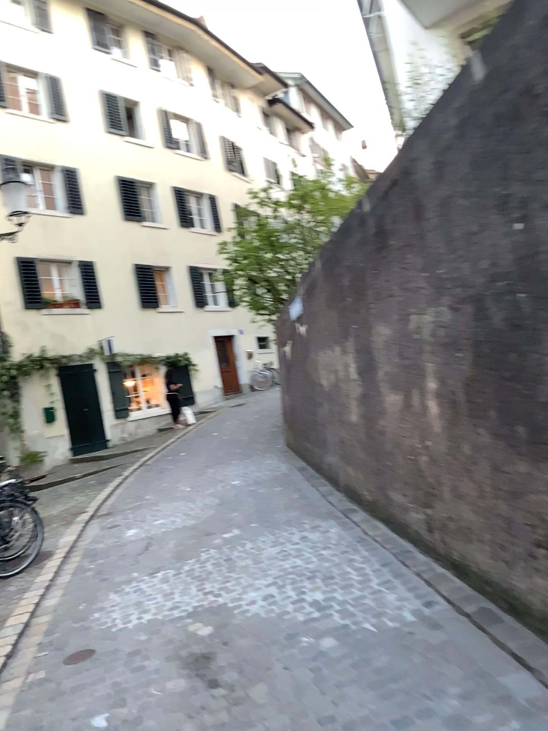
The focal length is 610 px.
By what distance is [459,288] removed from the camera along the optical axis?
325 centimetres

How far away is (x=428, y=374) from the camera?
3758mm

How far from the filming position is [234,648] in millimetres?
3227

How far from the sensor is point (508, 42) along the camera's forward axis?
102 inches

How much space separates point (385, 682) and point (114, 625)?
1965 millimetres

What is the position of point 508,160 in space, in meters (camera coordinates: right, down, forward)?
(1.04, -0.87, 2.67)

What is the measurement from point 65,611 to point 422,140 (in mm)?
3978

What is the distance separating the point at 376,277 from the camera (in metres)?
4.60

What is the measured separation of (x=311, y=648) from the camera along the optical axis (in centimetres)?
306

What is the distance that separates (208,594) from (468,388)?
221 centimetres

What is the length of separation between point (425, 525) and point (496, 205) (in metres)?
2.13

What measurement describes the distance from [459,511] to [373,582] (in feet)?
2.46

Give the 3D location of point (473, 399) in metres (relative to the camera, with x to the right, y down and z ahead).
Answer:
(1.06, 0.22, 3.19)

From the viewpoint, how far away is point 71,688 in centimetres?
314

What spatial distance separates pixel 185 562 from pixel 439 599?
7.49ft

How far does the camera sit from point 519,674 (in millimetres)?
2523

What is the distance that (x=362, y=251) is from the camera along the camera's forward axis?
16.3 ft

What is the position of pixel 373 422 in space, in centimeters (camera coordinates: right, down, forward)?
(81, 52, 486)
